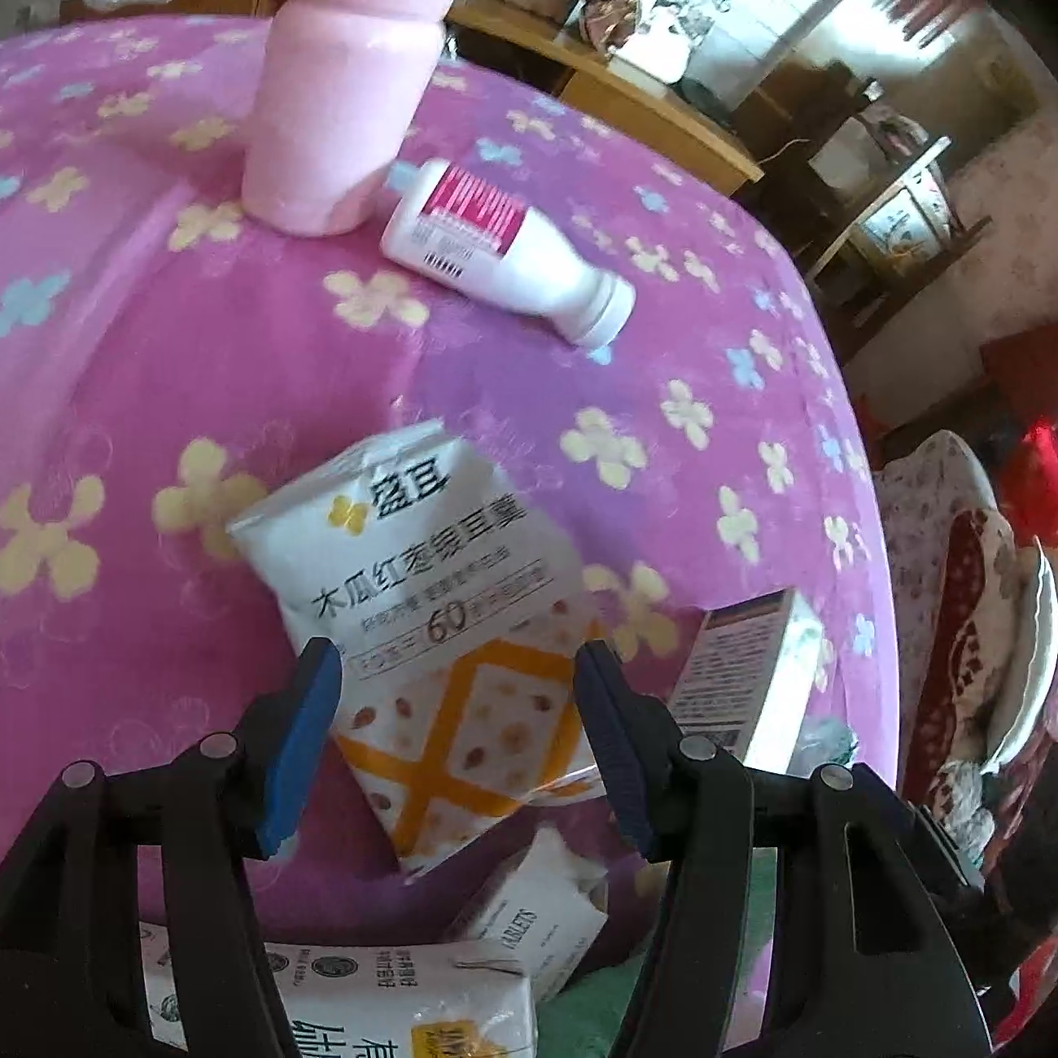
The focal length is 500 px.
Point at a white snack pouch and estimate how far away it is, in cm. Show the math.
Location: (406, 553)
Opposite edges: (284, 622), (513, 492)
Span in pixels = sqrt((513 - 284)**2 + (622 - 492)**2) = 263 px
Physical span ~ 7.6 cm
Distance from the camera = focal length * physical span / span in pixels = 500 * 7.6 / 263 = 14.4 cm
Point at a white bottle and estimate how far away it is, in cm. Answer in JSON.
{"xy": [456, 229], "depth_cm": 16.8}
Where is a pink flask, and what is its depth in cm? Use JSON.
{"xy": [311, 152], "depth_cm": 14.9}
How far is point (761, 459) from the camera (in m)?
0.26
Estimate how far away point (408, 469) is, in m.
0.15
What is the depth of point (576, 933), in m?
0.12
